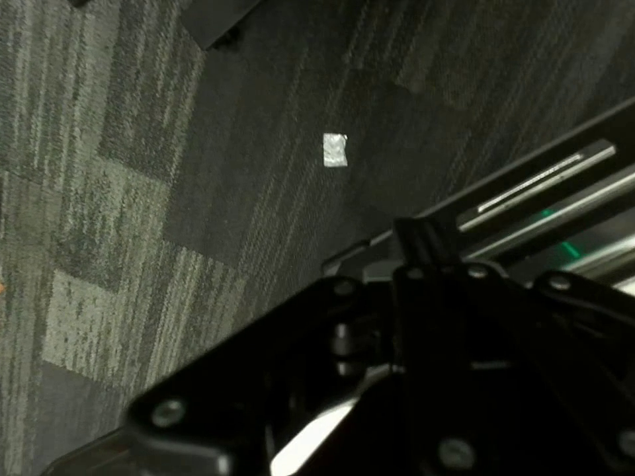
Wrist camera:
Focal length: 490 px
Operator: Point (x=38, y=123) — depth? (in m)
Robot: 1.469 meters
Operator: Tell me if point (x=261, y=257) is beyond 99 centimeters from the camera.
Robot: yes
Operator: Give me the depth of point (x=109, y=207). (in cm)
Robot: 149.6 centimeters
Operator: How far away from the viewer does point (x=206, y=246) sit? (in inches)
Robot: 57.0 inches
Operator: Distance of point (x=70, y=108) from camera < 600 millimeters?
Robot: no
